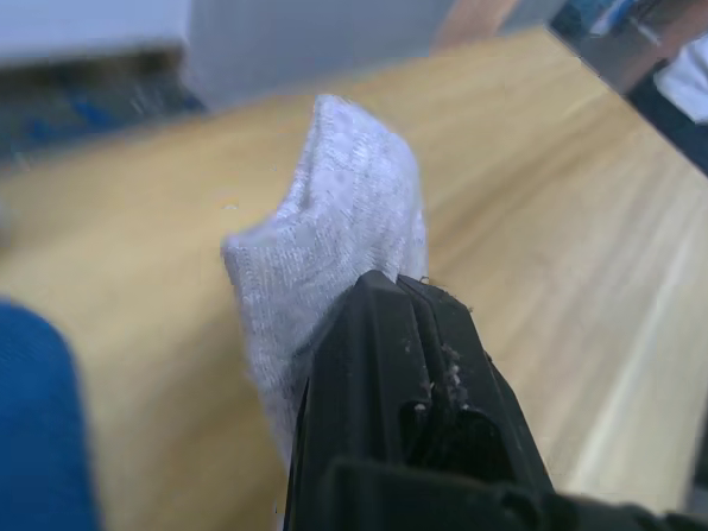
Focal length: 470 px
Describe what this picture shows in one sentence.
A black gripper is closed on a piece of light grey knitted fabric above a wood-grained surface, with a blue object partly visible at the left edge.

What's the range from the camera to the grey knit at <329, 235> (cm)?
8.8 cm.

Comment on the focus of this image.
The fabric and gripper tips are fairly clear, while the surface and background are blurry.

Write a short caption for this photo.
Black gripper holding grey knitted fabric

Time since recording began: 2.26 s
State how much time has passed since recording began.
2.26 s

